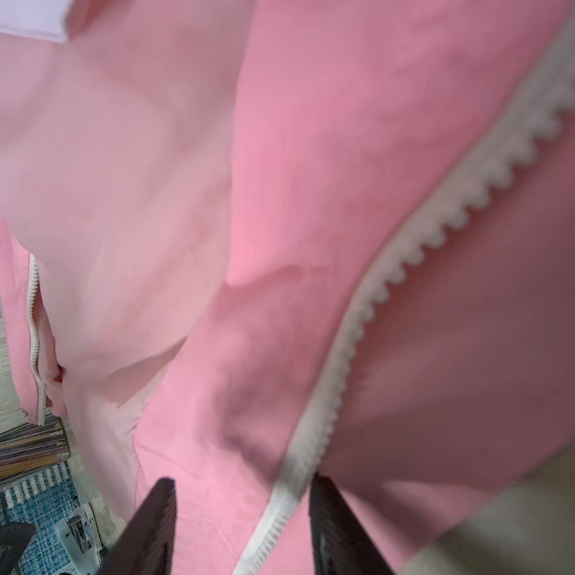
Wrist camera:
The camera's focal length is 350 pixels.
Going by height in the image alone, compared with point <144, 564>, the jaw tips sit higher.
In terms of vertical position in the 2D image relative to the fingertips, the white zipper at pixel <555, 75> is further up.
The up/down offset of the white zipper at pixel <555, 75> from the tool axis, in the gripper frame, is 92 mm up.
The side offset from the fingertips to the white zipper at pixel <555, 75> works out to 37 mm to the right.
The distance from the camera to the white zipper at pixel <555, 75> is 40 mm.
